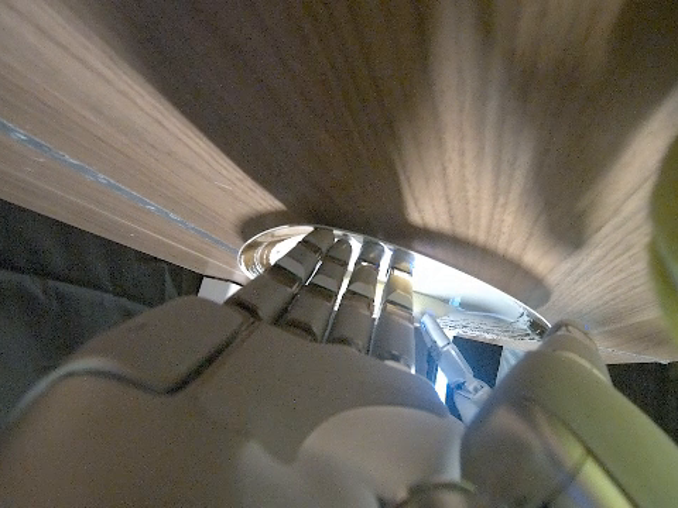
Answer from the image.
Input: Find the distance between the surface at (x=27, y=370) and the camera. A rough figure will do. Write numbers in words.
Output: four hundred sixteen millimetres
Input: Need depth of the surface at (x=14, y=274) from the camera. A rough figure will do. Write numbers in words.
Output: three hundred ninety-nine millimetres
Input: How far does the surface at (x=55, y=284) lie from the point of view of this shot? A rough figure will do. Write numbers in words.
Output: four hundred thirty-two millimetres
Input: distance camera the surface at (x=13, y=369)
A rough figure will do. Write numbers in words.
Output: four hundred five millimetres
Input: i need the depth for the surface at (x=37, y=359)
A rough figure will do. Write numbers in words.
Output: four hundred twenty-four millimetres
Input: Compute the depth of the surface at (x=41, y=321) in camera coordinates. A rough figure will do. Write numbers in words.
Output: four hundred twenty-four millimetres
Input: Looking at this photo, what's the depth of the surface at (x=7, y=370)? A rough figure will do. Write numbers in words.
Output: four hundred millimetres
